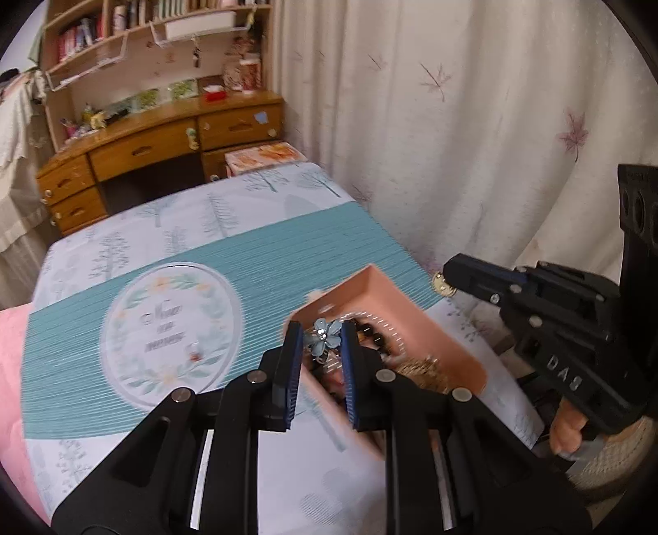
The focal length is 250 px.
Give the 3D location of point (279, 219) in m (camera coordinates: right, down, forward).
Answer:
(-0.070, -0.064, 0.406)

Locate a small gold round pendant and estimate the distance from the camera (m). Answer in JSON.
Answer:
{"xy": [443, 285], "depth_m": 0.155}

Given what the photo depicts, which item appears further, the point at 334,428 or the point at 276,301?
the point at 276,301

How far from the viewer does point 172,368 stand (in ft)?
0.719

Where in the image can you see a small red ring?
(193,354)

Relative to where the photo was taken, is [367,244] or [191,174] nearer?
[367,244]

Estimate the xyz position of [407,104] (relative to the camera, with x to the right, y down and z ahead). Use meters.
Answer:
(0.141, -0.254, 0.346)

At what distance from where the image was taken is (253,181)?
487 mm

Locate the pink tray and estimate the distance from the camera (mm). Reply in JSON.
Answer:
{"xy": [415, 313], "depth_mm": 247}

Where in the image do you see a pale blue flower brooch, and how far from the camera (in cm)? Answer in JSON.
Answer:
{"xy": [326, 336], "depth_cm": 13.9}

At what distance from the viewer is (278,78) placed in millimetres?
920

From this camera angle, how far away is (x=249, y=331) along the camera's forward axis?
26.4 cm

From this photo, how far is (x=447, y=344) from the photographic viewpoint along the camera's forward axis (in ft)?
0.738

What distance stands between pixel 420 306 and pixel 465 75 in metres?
0.351

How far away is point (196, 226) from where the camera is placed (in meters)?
0.381

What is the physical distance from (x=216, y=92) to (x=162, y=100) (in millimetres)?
502

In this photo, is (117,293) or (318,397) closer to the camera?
(318,397)

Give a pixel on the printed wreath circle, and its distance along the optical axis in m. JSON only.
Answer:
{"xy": [165, 338], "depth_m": 0.242}

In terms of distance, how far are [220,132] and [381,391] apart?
105.3 centimetres

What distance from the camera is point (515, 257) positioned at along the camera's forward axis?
0.949 feet

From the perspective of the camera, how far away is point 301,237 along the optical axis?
1.236 ft

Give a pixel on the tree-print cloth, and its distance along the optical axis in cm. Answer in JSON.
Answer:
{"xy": [247, 206], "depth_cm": 42.5}

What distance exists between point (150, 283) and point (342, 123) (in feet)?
1.811
